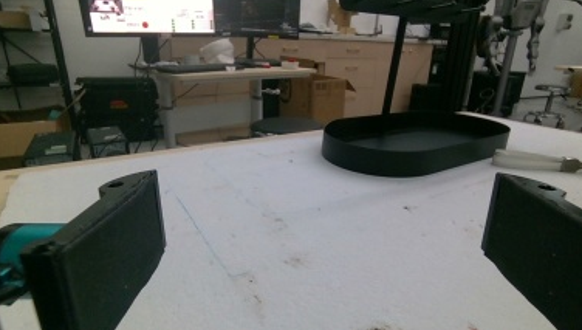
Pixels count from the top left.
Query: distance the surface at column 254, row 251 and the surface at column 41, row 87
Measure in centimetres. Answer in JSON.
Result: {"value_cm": 270}
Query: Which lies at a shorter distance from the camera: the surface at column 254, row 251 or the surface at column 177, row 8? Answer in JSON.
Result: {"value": "surface at column 254, row 251"}
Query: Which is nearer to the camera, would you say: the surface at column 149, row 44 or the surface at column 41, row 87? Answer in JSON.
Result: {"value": "surface at column 149, row 44"}
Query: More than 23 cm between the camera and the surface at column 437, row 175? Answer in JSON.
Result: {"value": true}
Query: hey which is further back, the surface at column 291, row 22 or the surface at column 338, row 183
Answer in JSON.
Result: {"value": "surface at column 291, row 22"}
